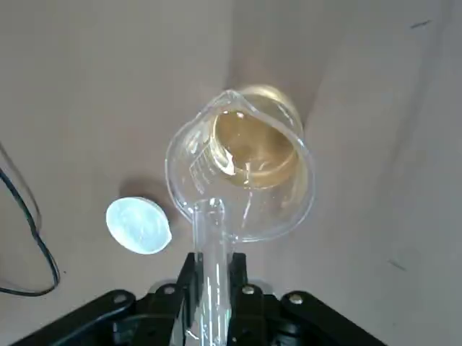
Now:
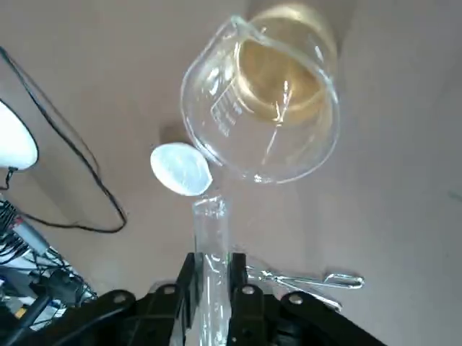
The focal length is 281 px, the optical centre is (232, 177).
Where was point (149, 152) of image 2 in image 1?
[104, 207]
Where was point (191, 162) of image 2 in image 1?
[151, 218]
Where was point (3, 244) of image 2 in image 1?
out of view
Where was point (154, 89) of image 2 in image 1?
[124, 141]
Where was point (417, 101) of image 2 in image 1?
[365, 178]
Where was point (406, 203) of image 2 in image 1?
[356, 270]
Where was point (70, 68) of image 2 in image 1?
[34, 110]
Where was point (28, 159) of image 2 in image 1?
out of view
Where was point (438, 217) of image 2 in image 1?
[383, 284]
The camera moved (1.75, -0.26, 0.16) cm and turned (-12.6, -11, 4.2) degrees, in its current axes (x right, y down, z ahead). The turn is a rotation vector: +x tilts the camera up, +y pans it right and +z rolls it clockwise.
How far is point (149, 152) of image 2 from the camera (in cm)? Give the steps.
Same point in image 1: (104, 207)
Lens distortion: small
Without the rotation = (104, 207) rotated by (12.6, 11, -4.2) degrees = (165, 152)
Shift in x = 165 - 149 = 16 px
Pixels from centre = 165 - 232 = -67 px
Depth = (focal length * move right - pixels from centre * move ahead) / shift = (281 * 1.75 - (-67) * 0.16) / 16 = (491.75 - (-10.72)) / 16 = 502.47 / 16 = 31.4 cm
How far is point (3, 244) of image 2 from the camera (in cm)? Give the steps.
Same point in image 1: out of view, so can't triangulate
Depth by eye ≈ 59.2 cm
